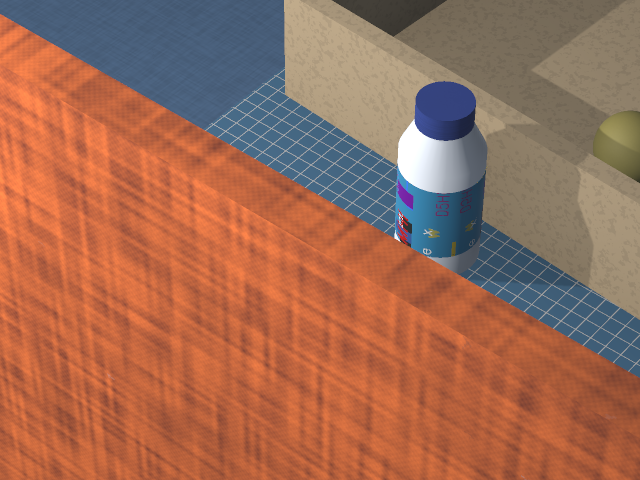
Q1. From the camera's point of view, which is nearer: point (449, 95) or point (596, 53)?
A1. Point (449, 95).

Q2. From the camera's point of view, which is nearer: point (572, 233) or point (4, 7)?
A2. Point (572, 233).

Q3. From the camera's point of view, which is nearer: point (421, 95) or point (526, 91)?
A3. Point (421, 95).

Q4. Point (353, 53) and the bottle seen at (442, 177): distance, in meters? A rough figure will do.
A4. 0.12 m.

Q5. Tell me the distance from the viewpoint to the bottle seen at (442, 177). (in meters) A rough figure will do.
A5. 1.01 m.

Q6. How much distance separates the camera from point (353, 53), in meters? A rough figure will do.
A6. 1.10 m.

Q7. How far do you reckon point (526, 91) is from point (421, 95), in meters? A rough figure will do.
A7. 0.17 m.

